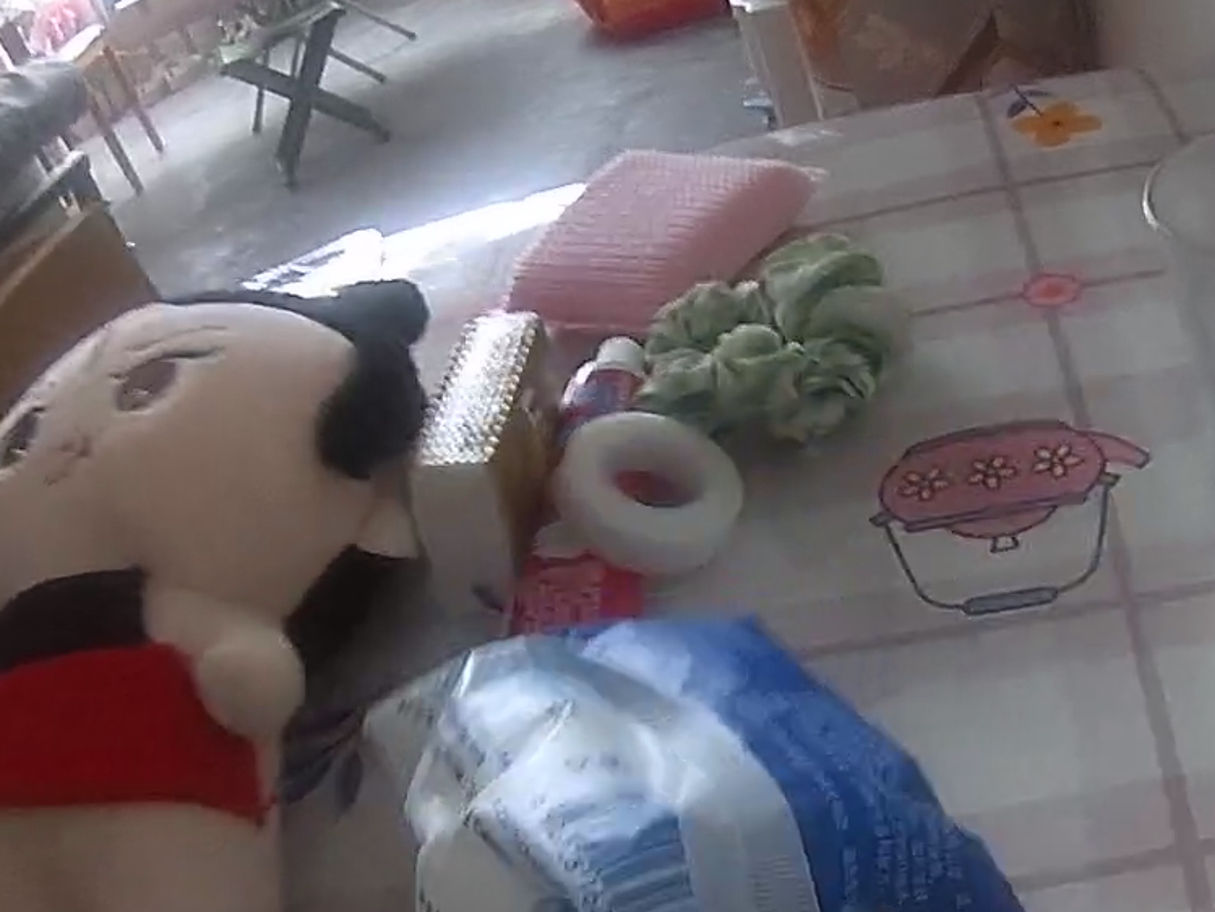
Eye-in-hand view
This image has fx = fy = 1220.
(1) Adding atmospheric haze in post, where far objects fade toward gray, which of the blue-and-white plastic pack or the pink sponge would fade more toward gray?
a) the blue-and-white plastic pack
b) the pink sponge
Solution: b
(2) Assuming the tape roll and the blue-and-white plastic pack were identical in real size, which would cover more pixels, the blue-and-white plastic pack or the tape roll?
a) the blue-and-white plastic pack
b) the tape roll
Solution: a
